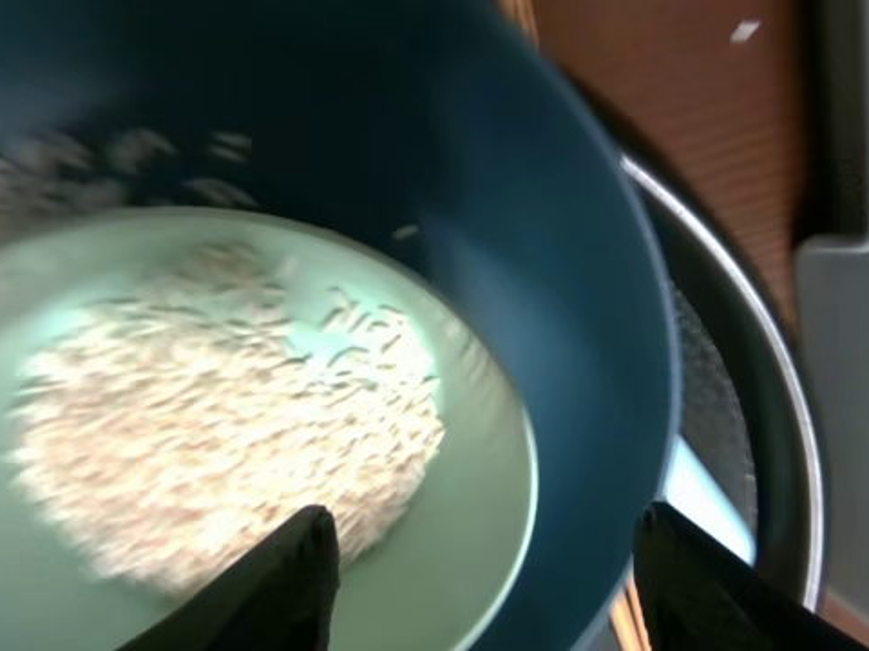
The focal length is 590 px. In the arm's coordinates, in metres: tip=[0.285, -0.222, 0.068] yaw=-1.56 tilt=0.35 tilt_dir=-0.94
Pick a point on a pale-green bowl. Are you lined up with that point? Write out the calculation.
Pale-green bowl: at (2, 594)
Spot straight below the gripper: (419, 402)
Error right in the picture ≈ -0.095 m
Error up in the picture ≈ -0.035 m
Picture right, in the arm's axes = (cos(yaw), sin(yaw)) = (cos(-1.56), sin(-1.56)) = (0.011, -1.000)
Picture up, in the arm's axes = (-sin(yaw), cos(yaw)) = (1.000, 0.011)
Move = error right × picture right + error up × picture up = -0.095 × (0.011, -1.000) + (-0.035) × (1.000, 0.011) = (-0.036, 0.095) m
New position = tip + move = (0.285, -0.222) + (-0.036, 0.095) = (0.249, -0.127) m
Distance to move = √((-0.036)² + 0.095²) = 0.102 m
Lined up (within 0.02 m)? 0.102 ≥ 0.02, so no
